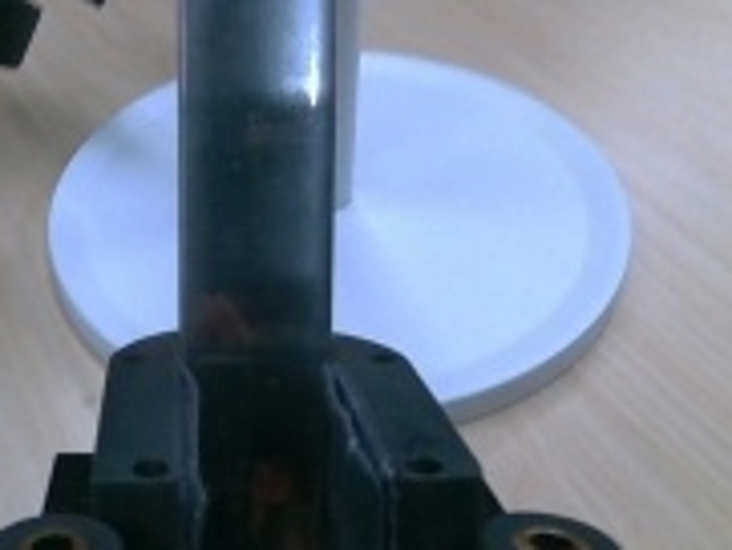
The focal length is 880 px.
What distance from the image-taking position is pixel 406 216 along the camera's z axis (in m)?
0.328

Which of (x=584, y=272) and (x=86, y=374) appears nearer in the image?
(x=86, y=374)

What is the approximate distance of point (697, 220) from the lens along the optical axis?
353mm

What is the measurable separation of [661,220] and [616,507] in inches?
5.20

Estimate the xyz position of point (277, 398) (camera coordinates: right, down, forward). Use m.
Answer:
(-0.010, 0.013, 0.092)

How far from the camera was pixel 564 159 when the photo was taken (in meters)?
0.357

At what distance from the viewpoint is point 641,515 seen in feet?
0.837

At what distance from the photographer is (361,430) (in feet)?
0.281

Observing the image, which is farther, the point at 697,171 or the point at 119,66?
the point at 119,66

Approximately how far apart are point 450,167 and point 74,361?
160 mm

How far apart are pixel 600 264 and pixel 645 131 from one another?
0.107 m

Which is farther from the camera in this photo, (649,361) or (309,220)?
(649,361)

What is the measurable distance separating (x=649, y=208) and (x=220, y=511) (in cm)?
29.4

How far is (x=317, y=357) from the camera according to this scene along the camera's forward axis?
0.093 m

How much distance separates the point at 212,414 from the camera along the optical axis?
92mm

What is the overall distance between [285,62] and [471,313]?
20.9cm

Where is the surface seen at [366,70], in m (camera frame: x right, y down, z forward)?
(-0.003, -0.089, 0.402)

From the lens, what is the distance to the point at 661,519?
0.255m

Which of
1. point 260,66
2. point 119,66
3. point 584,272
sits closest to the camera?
point 260,66

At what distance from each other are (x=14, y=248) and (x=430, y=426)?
27.3cm

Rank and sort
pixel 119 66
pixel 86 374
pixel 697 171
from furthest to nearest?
1. pixel 119 66
2. pixel 697 171
3. pixel 86 374

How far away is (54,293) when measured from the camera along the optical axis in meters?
0.301

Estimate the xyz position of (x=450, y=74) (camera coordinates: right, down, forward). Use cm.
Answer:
(3.3, -8.5, 40.1)
